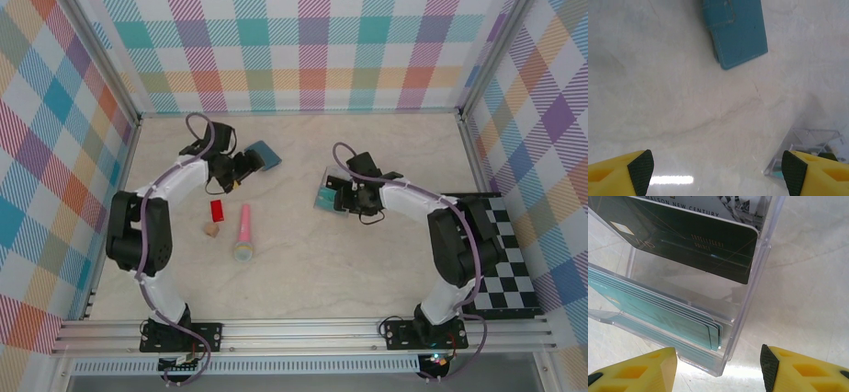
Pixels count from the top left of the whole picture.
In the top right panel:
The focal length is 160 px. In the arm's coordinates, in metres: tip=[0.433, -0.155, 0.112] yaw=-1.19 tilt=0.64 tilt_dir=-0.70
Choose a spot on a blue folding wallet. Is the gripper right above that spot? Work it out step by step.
Blue folding wallet: pixel (738, 32)
Spot straight below the gripper: (669, 120)
Gap right in the picture ≈ 0.067 m
Gap up in the picture ≈ 0.089 m
Picture right, in the arm's axes = (cos(yaw), sin(yaw)) = (cos(-1.19), sin(-1.19)) = (0.372, -0.928)
Picture up, in the arm's axes = (-sin(yaw), cos(yaw)) = (0.928, 0.372)
Move = gap right * picture right + gap up * picture up = 0.067 * (0.372, -0.928) + 0.089 * (0.928, 0.372) = (0.108, -0.029) m
Target = tip + move = (0.433, -0.155) + (0.108, -0.029) = (0.541, -0.184) m
Distance to move = sqrt(0.108^2 + (-0.029)^2) = 0.112 m
Lined up (within 0.02 m)? 0.112 >= 0.02, so no
